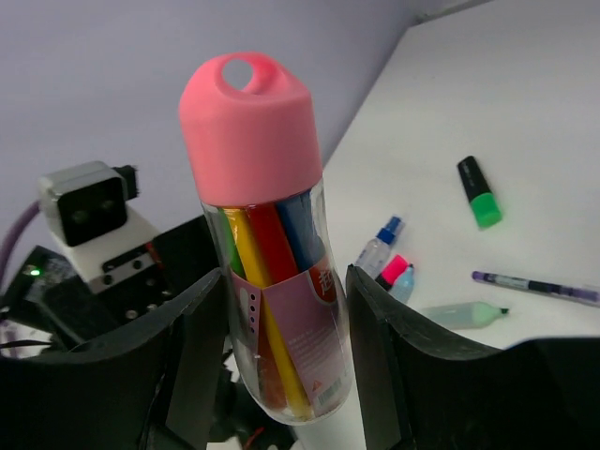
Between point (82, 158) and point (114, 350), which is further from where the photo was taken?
point (82, 158)

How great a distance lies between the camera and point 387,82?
72.5cm

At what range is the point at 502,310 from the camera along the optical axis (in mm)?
335

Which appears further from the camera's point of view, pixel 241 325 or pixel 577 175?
pixel 577 175

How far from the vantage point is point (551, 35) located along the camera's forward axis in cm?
44.3

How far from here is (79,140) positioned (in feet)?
2.039

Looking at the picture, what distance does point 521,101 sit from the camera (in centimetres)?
43.4

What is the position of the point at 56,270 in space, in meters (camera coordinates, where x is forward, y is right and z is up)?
(0.264, -0.176, -0.031)

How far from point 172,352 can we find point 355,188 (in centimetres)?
59.1

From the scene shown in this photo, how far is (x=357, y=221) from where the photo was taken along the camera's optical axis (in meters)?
0.592

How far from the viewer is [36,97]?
23.01 inches

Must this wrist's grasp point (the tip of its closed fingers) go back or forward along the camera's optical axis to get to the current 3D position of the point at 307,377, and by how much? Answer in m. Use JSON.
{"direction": "back", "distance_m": 0.028}

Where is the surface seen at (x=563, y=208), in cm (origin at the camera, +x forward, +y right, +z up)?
(33.8, 24.2, 1.8)

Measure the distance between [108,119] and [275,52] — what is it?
323 mm

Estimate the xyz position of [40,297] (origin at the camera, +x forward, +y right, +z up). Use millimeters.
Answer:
(190, -135, -36)

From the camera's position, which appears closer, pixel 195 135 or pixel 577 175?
pixel 195 135

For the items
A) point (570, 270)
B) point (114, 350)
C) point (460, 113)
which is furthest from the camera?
point (460, 113)

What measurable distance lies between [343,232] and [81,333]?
0.463 meters

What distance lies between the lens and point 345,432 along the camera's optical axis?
0.067 metres

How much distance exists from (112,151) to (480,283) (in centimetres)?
61.1

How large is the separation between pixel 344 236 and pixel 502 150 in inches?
10.34

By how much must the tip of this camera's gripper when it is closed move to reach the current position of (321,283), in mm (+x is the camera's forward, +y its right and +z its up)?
(-33, 11, 2)

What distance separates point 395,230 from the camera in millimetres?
494

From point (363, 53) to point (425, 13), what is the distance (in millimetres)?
150

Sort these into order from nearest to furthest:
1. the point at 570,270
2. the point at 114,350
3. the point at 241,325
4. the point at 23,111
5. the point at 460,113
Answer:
the point at 114,350
the point at 241,325
the point at 570,270
the point at 460,113
the point at 23,111

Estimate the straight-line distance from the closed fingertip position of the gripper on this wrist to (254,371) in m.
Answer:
0.041

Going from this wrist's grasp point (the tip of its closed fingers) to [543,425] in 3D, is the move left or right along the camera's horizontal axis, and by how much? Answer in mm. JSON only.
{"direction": "right", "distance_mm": 25}
